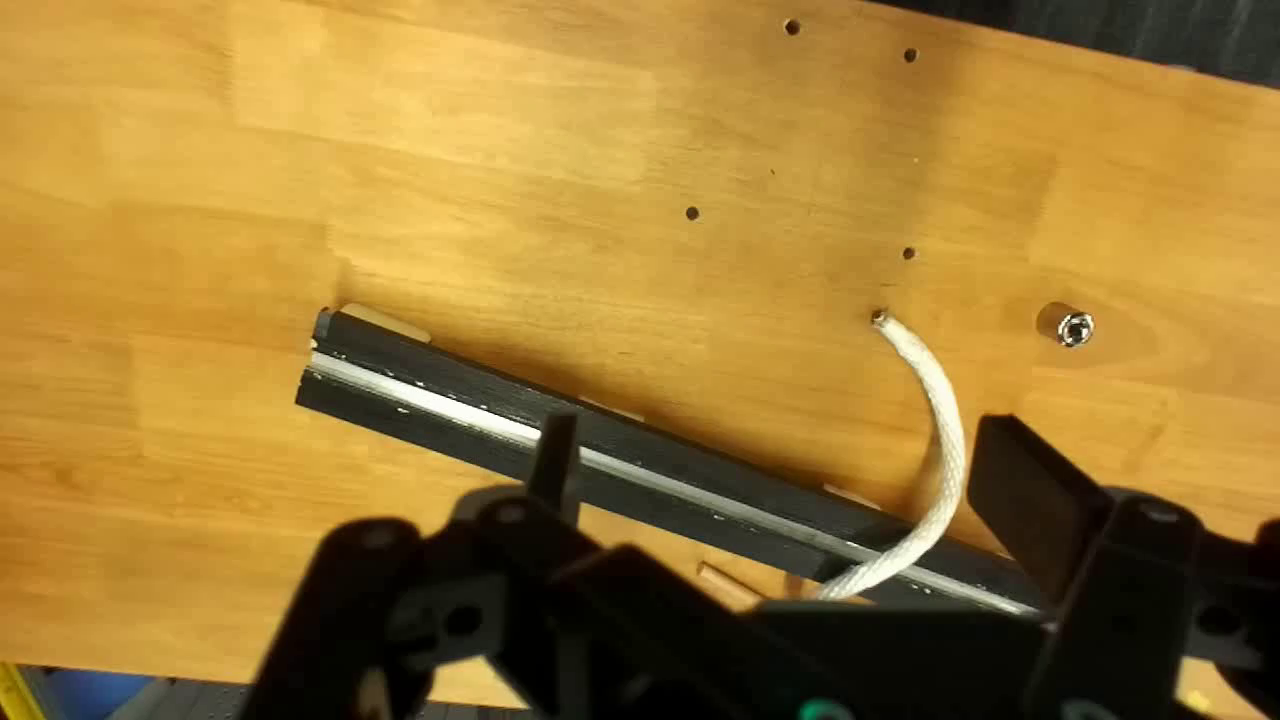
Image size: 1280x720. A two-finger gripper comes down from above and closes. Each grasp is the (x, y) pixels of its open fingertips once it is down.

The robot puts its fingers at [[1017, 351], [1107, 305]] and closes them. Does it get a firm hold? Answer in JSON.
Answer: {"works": true}

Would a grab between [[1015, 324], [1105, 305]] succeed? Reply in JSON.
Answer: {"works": true}

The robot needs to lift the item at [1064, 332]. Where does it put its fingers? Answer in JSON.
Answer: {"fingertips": [[1042, 350], [1079, 294]]}

